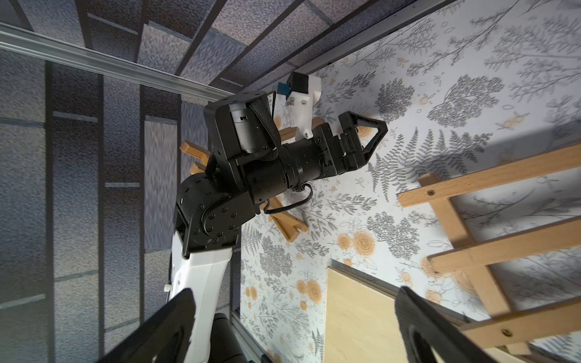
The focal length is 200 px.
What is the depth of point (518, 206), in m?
0.224
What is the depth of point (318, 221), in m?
0.439
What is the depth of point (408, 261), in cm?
30.6
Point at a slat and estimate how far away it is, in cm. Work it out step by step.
Pixel: (533, 238)
Endpoints: (504, 236), (509, 260)
Size in the image = sqrt((509 - 504)^2 + (260 - 236)^2) = 25 px
True size ≈ 2.4 cm
Distance from the camera = focal length * true size / size in the image = 200 * 2.4 / 25 = 19.2 cm
